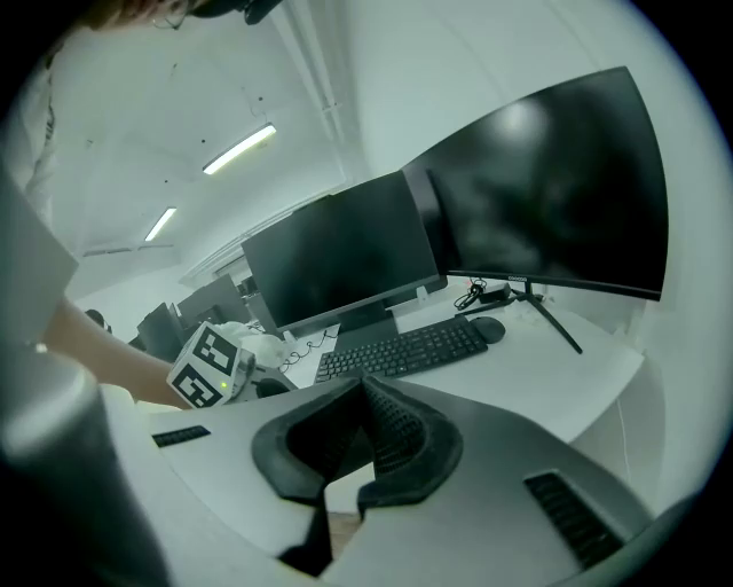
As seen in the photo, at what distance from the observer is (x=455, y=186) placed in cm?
36.4

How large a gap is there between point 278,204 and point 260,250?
2.863 m

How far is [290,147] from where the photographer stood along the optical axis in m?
2.286

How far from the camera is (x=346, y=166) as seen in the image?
253.5cm

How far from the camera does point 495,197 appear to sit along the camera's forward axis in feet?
0.966

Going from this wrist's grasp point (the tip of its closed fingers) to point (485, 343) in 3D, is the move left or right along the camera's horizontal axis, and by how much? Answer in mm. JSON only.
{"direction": "right", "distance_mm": 264}

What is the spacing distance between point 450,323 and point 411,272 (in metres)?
0.173

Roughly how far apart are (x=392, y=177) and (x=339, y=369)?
1.708ft

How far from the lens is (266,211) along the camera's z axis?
269.4 centimetres

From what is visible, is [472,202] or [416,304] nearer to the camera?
[472,202]

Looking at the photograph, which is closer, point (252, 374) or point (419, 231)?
point (252, 374)

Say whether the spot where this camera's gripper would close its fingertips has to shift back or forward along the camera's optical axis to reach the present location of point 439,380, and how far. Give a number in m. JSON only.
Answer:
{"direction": "forward", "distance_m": 0.200}

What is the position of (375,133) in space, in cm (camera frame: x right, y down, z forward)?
(9.1, -165.2, 146.8)

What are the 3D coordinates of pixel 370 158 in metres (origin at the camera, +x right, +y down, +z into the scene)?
(0.057, -1.872, 2.135)

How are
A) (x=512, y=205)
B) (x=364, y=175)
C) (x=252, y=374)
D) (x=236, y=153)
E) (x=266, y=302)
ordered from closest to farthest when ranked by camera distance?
1. (x=252, y=374)
2. (x=512, y=205)
3. (x=266, y=302)
4. (x=236, y=153)
5. (x=364, y=175)

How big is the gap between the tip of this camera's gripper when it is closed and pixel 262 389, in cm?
19.8

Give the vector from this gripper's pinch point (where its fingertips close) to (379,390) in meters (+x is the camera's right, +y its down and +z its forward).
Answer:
(0.014, -0.001, -0.024)

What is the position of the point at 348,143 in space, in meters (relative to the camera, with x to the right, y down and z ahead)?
(-0.303, -2.496, 2.446)

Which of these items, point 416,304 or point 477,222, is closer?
point 477,222

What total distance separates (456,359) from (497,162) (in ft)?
1.365

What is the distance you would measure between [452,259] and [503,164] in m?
0.281

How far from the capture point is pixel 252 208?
2630mm

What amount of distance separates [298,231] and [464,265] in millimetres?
476

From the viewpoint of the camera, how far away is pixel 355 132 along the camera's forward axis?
7.622ft

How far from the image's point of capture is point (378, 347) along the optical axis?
44.0 cm

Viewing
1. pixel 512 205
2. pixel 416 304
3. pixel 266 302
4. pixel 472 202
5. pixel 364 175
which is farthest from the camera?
pixel 364 175

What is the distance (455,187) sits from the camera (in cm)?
36.6
